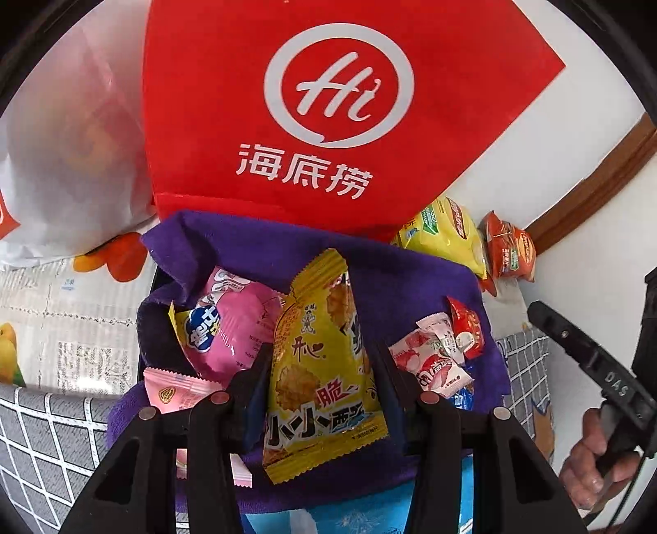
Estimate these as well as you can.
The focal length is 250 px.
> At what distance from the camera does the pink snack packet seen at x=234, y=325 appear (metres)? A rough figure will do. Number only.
0.12
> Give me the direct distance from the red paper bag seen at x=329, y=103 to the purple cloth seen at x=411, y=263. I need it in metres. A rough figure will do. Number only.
0.18
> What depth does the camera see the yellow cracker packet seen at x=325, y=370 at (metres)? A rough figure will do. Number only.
0.09
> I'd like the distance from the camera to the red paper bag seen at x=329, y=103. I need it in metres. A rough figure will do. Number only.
0.11
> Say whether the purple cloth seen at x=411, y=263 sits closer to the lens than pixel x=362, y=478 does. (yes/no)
no
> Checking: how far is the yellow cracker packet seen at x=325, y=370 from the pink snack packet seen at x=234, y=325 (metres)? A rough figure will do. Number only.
0.06
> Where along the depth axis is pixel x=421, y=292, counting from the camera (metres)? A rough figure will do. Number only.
0.26
